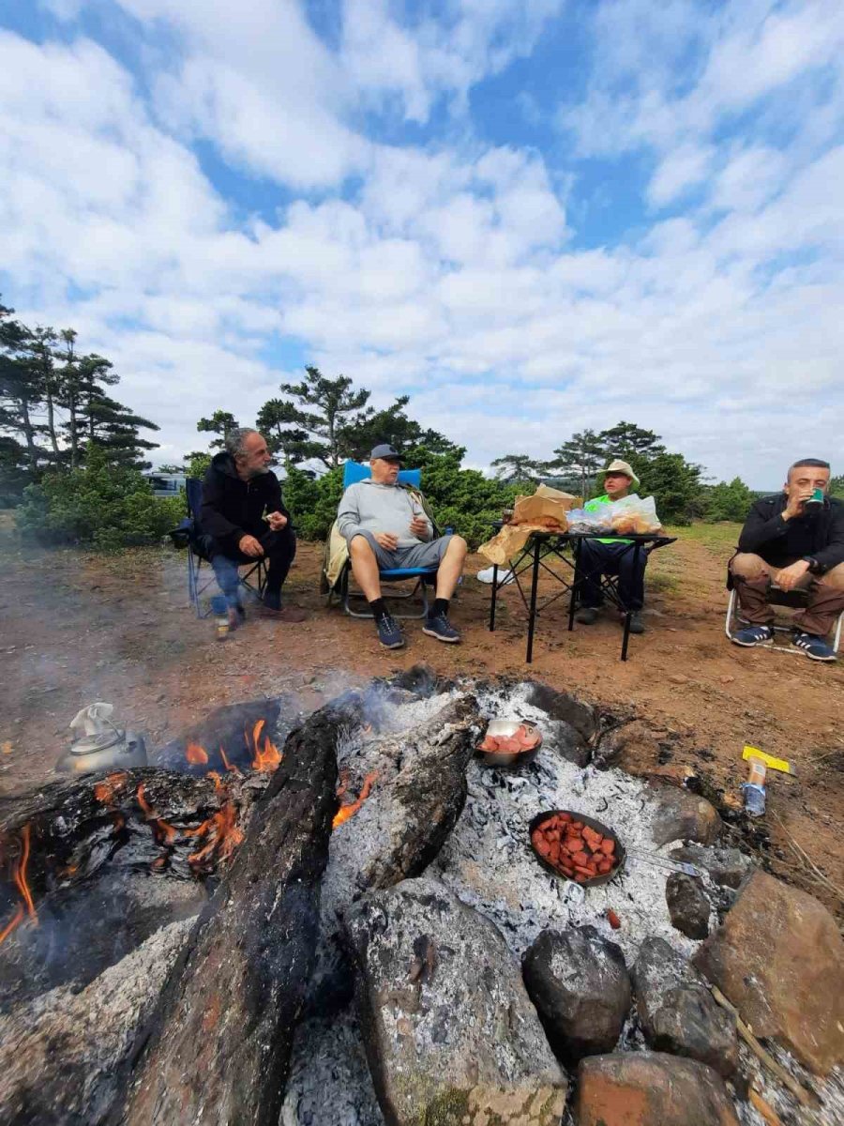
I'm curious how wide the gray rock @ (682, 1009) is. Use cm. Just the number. 13.0
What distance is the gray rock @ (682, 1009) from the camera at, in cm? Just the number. 91.4
